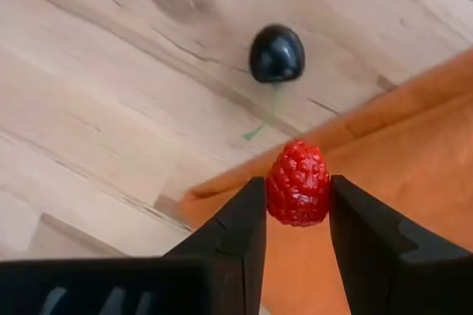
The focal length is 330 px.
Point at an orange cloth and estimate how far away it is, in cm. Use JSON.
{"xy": [465, 144], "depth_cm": 15.0}
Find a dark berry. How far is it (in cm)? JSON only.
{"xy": [277, 53], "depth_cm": 13.1}
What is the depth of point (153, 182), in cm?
18.2
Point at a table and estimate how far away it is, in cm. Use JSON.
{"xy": [61, 84], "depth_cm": 16.3}
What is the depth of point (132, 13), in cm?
14.6
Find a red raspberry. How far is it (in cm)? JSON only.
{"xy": [298, 183], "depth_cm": 9.9}
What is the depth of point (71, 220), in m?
0.198
